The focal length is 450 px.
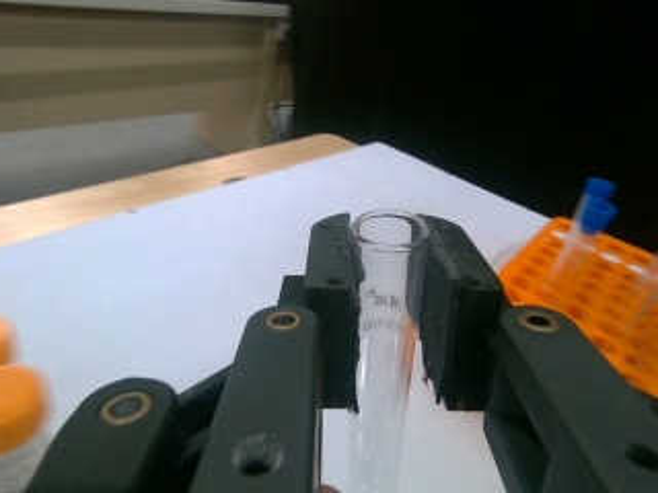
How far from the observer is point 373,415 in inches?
3.94

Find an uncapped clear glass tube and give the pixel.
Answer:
[383, 307]

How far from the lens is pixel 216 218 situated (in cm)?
44.4

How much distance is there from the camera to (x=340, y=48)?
1.45 metres

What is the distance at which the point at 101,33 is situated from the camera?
54.60 inches

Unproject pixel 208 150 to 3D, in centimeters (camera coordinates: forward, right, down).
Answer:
(218.1, -58.4, -46.5)

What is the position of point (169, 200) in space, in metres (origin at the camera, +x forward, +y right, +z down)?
(0.461, -0.163, -0.047)

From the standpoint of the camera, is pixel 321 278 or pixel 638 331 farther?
pixel 638 331

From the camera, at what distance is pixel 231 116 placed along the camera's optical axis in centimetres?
187.2

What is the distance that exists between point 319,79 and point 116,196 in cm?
114.4

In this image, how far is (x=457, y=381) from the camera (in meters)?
0.09

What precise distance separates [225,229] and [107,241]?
0.335 ft

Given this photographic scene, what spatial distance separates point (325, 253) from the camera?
0.09 metres

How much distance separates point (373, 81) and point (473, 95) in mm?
385

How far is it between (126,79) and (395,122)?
0.91 meters

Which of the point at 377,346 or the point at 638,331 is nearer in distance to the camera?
the point at 377,346

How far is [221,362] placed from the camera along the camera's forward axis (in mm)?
296

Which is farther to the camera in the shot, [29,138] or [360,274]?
[29,138]
